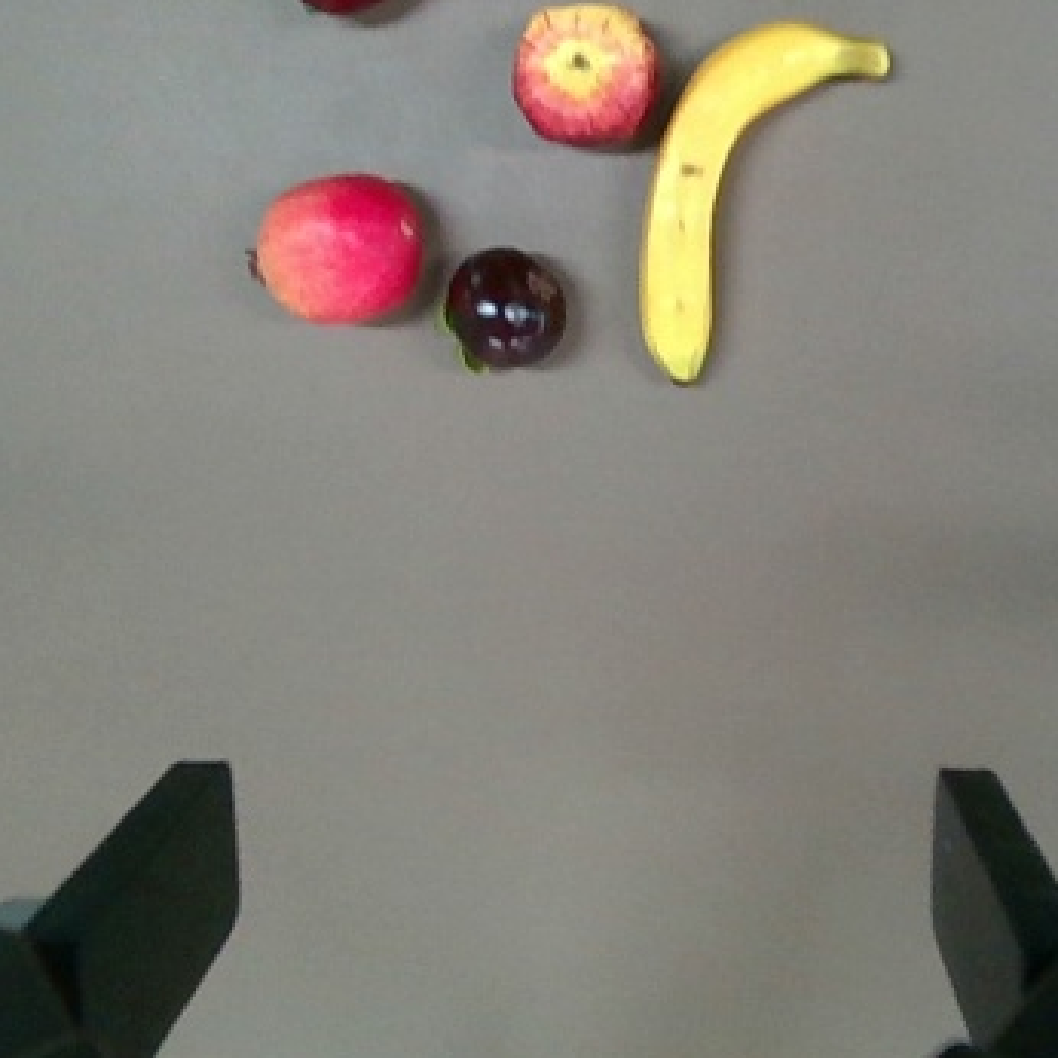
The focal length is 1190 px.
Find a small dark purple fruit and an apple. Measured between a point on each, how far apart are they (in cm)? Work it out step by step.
Small dark purple fruit: pixel (503, 298), depth ≈ 57.4 cm
Apple: pixel (582, 62), depth ≈ 54.6 cm
Offset across the image ≈ 11.4 cm
Depth offset = 57.4 − 54.6 = 2.8 cm
Distance = √(offset across the image² + depth offset²) = √(11.4² + 2.8²) = 11.7 cm
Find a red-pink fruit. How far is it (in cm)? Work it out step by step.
Position in the image: (337, 246)
Edges: (255, 249), (423, 249)
Apparent size = 423 − 255 = 168 px
Physical size ≈ 8.0 cm
Distance = focal length × physical size / apparent size = 1190 × 8.0 / 168 = 56.7 cm
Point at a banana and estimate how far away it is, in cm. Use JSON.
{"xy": [759, 68], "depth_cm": 56.4}
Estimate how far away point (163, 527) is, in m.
0.659
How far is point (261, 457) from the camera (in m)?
0.648
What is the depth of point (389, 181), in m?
0.596
